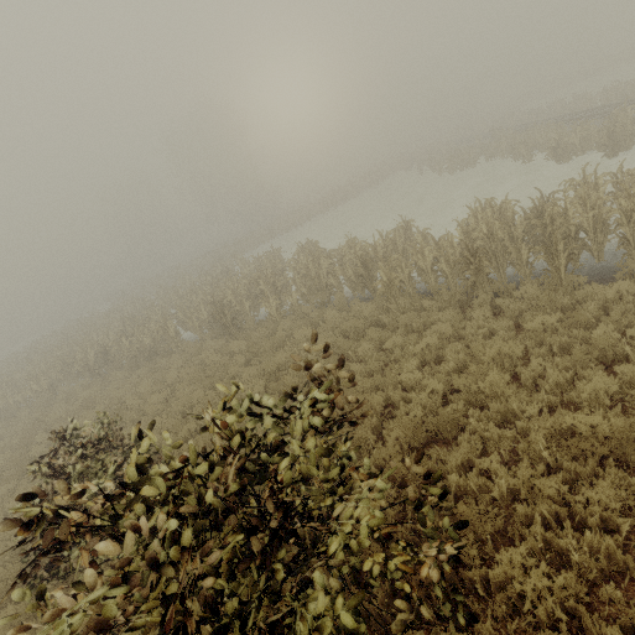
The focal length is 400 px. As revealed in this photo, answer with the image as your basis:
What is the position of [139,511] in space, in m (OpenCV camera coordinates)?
(-1.42, 1.54, 3.10)

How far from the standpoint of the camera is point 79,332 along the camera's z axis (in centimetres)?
3272

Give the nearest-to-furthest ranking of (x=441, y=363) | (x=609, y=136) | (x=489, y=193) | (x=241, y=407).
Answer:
(x=241, y=407), (x=441, y=363), (x=609, y=136), (x=489, y=193)

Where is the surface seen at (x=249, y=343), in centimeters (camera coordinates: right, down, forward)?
(-245, 91, 1402)

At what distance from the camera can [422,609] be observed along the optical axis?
293 cm

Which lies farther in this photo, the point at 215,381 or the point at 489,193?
the point at 489,193

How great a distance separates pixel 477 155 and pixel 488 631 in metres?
34.2

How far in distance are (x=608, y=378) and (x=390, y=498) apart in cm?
365

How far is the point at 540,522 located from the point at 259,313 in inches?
613

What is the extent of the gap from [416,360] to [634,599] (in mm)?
5098

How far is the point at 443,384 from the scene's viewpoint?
307 inches

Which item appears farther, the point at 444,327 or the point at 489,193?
the point at 489,193

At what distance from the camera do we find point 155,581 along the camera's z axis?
2606 millimetres

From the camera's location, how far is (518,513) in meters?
5.11

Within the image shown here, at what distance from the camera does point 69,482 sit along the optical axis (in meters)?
6.62

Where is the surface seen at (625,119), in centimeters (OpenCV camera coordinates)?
(1377, -890, 1817)

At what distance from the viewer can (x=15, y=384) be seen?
23.0 meters

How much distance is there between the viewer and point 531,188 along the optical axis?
19.7 meters

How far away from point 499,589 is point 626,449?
236cm

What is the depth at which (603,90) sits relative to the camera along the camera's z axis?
2903 cm

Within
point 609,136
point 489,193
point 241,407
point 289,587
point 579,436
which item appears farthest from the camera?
point 489,193

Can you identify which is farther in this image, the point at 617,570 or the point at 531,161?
the point at 531,161
